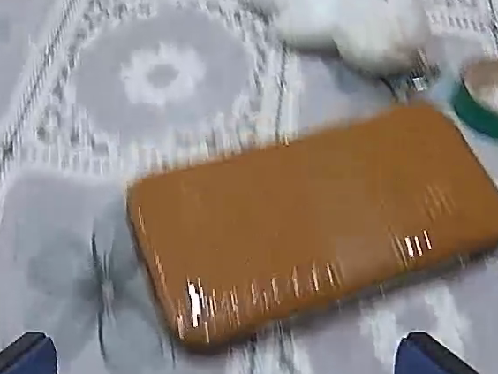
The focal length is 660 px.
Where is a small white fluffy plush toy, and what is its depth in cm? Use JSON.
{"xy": [367, 14], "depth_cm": 30.6}
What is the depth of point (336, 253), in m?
0.24
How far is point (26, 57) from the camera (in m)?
0.33
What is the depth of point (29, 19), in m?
0.35
